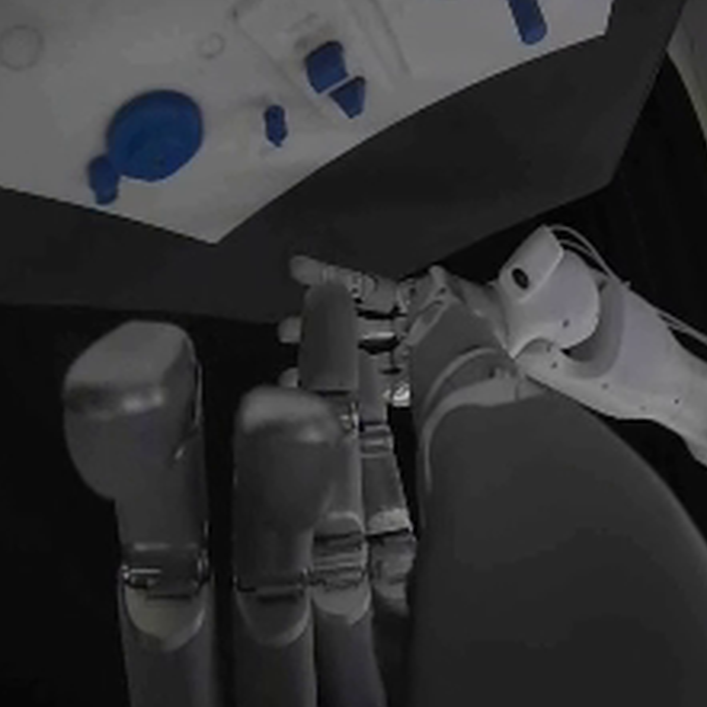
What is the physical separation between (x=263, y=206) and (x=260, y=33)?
19.1cm

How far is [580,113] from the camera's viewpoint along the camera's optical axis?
1.367ft

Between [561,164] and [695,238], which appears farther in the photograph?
[695,238]

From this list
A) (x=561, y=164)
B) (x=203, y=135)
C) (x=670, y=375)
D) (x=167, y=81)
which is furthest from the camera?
(x=561, y=164)

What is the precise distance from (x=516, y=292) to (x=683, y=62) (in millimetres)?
1503

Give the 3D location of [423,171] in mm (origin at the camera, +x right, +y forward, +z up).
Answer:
(70, 457, 159)

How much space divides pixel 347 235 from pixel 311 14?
1.050 feet

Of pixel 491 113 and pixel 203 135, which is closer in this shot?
pixel 203 135

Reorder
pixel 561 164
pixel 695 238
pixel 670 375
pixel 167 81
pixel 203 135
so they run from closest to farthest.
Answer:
pixel 167 81 → pixel 203 135 → pixel 670 375 → pixel 561 164 → pixel 695 238

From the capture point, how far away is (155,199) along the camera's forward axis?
33.1cm

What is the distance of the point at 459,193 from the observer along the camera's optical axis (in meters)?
0.541

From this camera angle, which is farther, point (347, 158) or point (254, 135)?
point (347, 158)

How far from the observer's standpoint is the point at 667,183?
1.172 m

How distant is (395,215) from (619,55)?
0.976 ft

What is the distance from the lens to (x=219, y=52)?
23.1 centimetres

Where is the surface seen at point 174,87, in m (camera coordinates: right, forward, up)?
(-0.109, 0.239, 0.127)

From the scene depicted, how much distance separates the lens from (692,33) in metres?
1.068

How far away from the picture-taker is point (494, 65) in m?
0.314

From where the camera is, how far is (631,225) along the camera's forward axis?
1202 millimetres

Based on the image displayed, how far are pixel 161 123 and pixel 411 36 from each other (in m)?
0.158

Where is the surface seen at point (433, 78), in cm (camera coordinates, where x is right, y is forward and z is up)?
(5.3, 31.2, 17.1)

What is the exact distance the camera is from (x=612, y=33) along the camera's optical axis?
29.5cm

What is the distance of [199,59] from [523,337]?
0.307m
